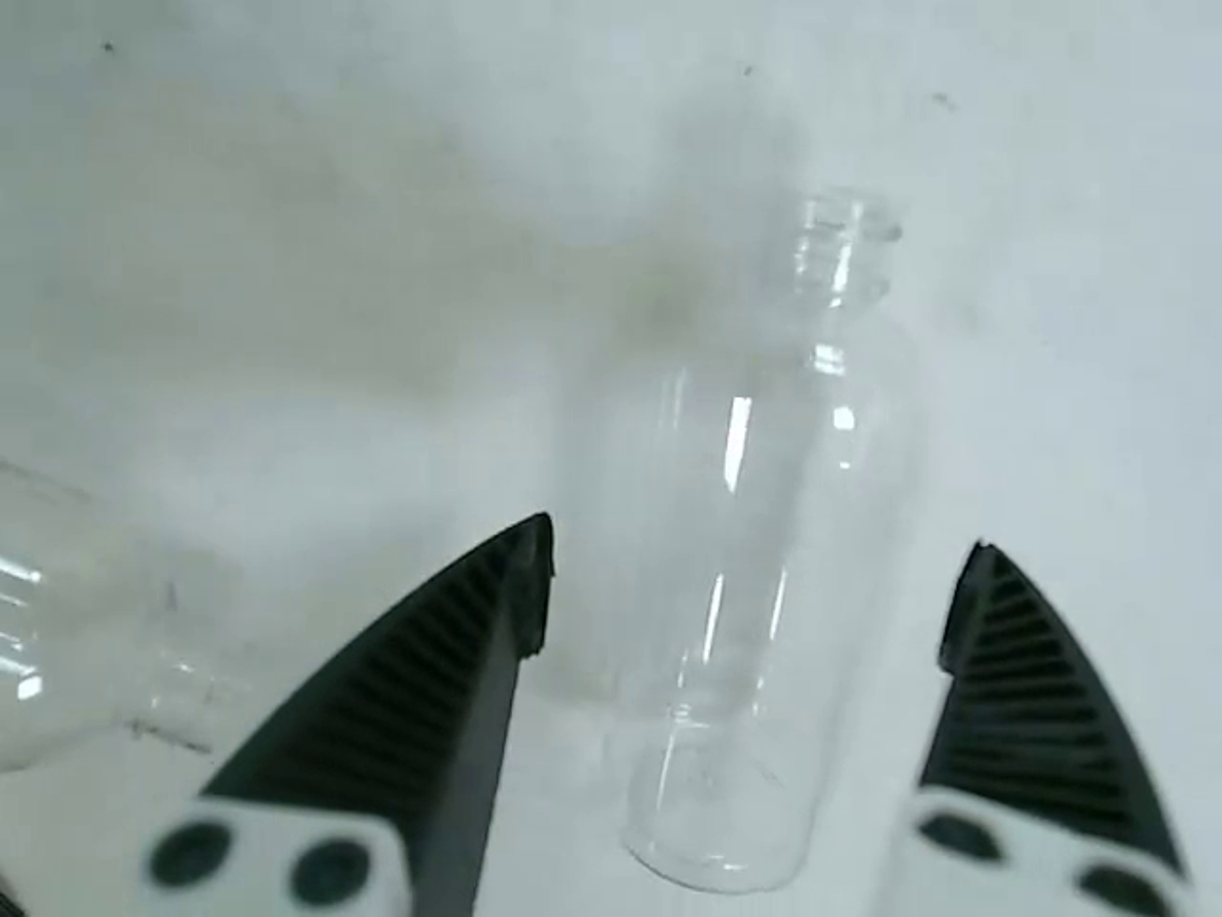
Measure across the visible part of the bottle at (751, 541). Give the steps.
Actual size ≈ 5.8 cm
Edges: (600, 541), (894, 541)
Size in pixels = 894 − 600 = 294 px
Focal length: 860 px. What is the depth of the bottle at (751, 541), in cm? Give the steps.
Depth = focal length × actual size ÷ size in pixels = 860 × 5.8 ÷ 294 = 17.0 cm
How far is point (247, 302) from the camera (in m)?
0.143
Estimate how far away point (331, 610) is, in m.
0.164
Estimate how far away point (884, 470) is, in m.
0.163
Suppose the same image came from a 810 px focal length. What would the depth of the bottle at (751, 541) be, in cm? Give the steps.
Depth = focal length × actual size ÷ size in pixels = 810 × 5.8 ÷ 294 = 16.0 cm
